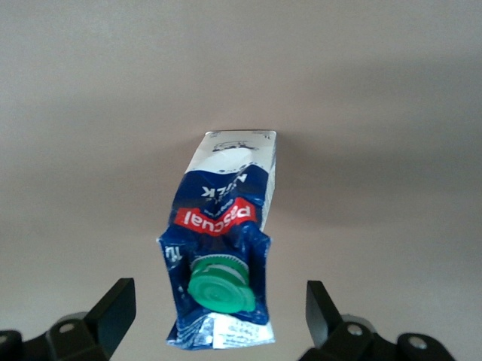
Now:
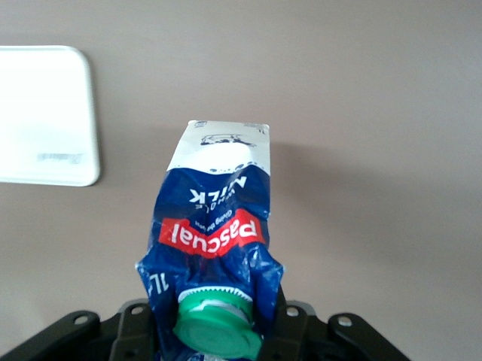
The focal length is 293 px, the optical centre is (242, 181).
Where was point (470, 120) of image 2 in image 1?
[345, 60]
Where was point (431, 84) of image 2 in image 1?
[276, 21]
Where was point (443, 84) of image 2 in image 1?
[292, 17]
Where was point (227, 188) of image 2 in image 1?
moved
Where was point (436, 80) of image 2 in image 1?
[280, 14]
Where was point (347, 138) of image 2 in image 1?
[195, 124]
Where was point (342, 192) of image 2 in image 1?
hidden
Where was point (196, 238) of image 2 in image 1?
moved
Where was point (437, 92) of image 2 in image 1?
[287, 30]
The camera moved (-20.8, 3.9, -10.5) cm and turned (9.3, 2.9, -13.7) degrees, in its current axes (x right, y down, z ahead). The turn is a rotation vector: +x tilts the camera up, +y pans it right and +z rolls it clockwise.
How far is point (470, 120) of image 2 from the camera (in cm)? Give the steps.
Match in image 1: (345, 60)
Lens distortion: small
Without the rotation = (345, 60) rotated by (-9.3, -2.9, 13.7) degrees = (343, 138)
Shift in x = 343 − 470 = -127 px
Pixels from centre = 343 − 242 = 101 px
Depth = (focal length × move right − pixels from centre × move ahead) ÷ shift = (293 × (-20.8) − 101 × (-10.5)) ÷ (-127) = (-6094.4 − (-1060.5)) ÷ (-127) = -5033.9 ÷ (-127) = 39.6 cm
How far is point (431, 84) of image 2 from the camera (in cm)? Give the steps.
Match in image 1: (276, 21)
Lens distortion: small
Without the rotation = (276, 21) rotated by (-9.3, -2.9, 13.7) degrees = (288, 88)
Shift in x = 288 − 431 = -143 px
Pixels from centre = 288 − 242 = 46 px
Depth = (focal length × move right − pixels from centre × move ahead) ÷ shift = (293 × (-20.8) − 46 × (-10.5)) ÷ (-143) = (-6094.4 − (-483)) ÷ (-143) = -5611.4 ÷ (-143) = 39.2 cm
